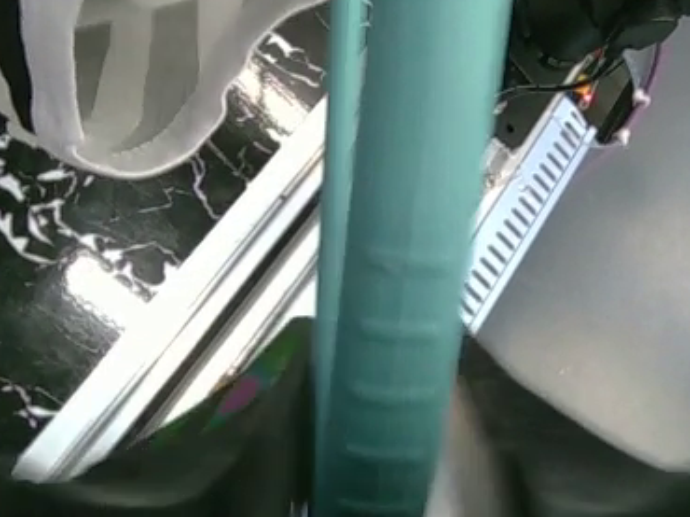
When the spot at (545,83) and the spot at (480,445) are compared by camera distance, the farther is the spot at (545,83).
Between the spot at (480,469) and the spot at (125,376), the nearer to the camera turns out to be the spot at (480,469).
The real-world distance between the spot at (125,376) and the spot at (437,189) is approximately 341 mm.
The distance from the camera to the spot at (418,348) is 72 mm.
